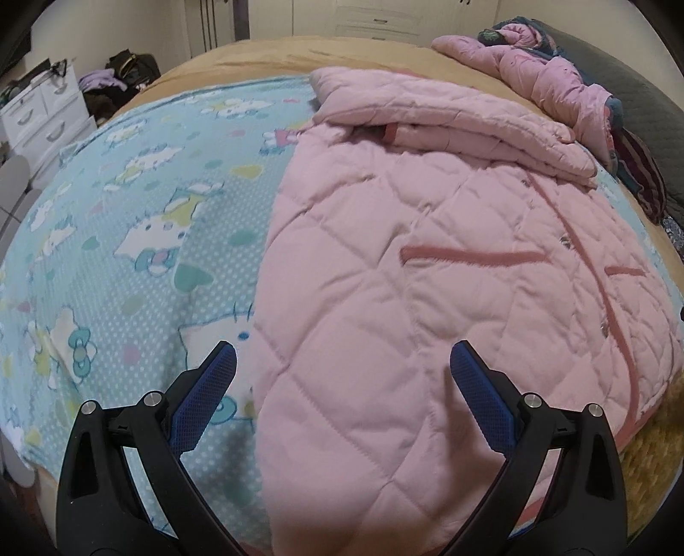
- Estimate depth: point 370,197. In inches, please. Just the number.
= 7.3
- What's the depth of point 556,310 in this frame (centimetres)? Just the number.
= 14.0
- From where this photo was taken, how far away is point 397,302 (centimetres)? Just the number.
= 13.3
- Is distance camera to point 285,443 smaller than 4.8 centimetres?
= No.
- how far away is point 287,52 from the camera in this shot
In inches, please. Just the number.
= 27.4
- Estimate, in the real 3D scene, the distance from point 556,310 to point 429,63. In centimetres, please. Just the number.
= 113.5
